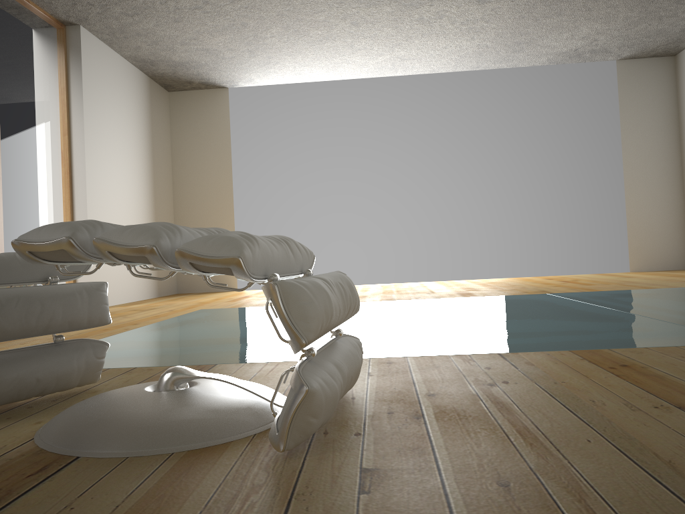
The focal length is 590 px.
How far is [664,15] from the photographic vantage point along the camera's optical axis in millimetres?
5554

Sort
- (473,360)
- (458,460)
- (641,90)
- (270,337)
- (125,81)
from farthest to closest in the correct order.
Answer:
1. (641,90)
2. (125,81)
3. (270,337)
4. (473,360)
5. (458,460)

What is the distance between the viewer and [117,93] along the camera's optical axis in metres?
5.77

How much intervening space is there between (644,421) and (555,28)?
214 inches

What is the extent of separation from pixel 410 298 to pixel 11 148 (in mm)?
3117

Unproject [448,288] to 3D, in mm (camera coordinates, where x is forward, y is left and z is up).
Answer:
(5535, -990, -456)

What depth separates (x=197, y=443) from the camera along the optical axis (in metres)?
1.09

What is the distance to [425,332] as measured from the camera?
2515 millimetres

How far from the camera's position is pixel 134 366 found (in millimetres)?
2020

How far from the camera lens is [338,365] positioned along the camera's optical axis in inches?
48.1

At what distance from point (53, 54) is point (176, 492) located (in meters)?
4.97

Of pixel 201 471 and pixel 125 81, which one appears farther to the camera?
pixel 125 81

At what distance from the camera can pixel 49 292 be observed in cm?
151

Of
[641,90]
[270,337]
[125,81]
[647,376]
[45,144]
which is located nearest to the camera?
[647,376]

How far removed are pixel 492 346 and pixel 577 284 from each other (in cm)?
337

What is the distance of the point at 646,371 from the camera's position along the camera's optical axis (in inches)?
60.4

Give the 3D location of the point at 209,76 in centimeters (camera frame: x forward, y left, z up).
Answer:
(670, 150, 183)

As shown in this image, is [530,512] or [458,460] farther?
[458,460]

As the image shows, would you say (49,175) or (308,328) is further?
(49,175)

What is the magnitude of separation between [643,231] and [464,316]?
4.71m

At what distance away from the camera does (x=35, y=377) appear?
1478 mm

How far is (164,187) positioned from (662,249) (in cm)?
577

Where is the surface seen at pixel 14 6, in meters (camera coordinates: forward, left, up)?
(4.43, 2.45, 1.74)
